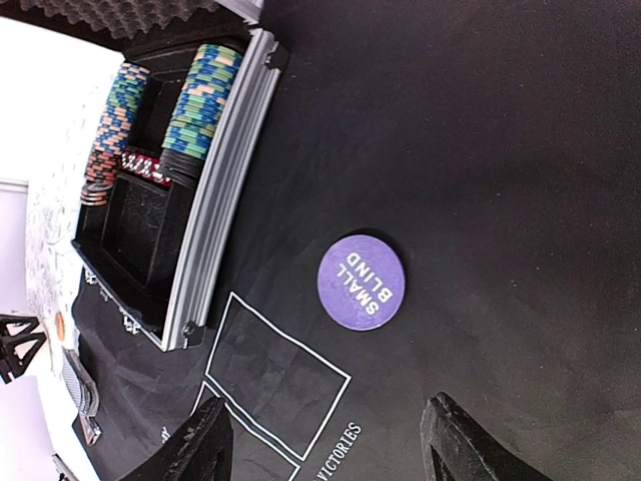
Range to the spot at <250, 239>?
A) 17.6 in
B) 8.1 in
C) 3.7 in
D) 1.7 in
B) 8.1 in
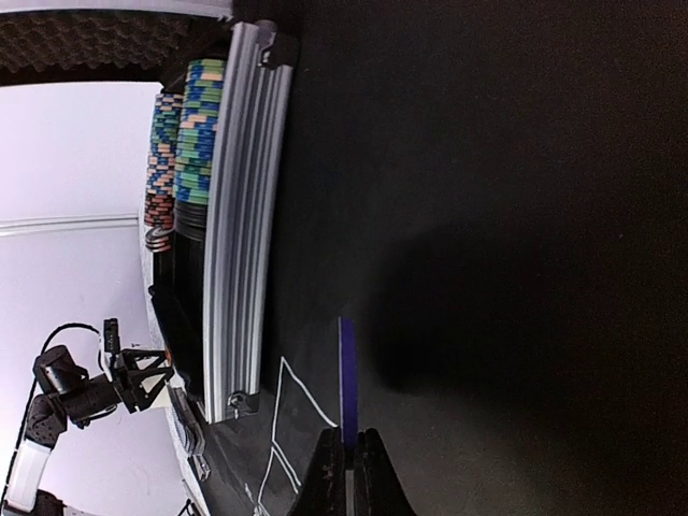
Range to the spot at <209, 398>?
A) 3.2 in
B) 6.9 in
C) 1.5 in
B) 6.9 in
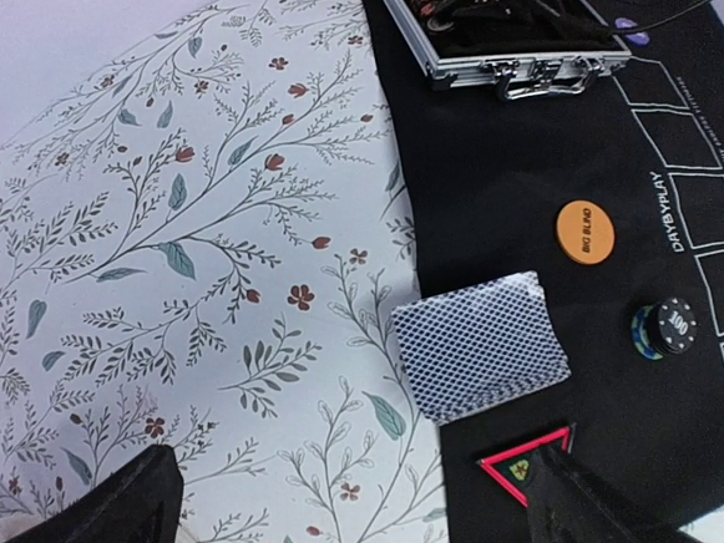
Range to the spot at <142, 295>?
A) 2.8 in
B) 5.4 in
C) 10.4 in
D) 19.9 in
C) 10.4 in
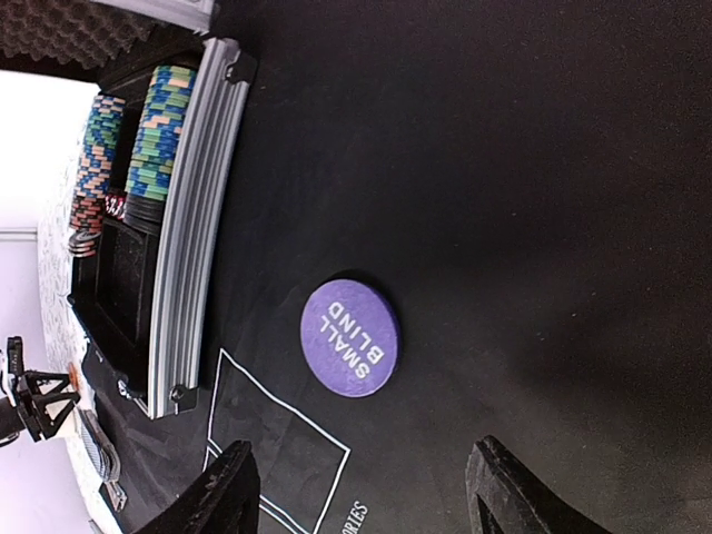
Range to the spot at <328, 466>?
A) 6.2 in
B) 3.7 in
A) 6.2 in
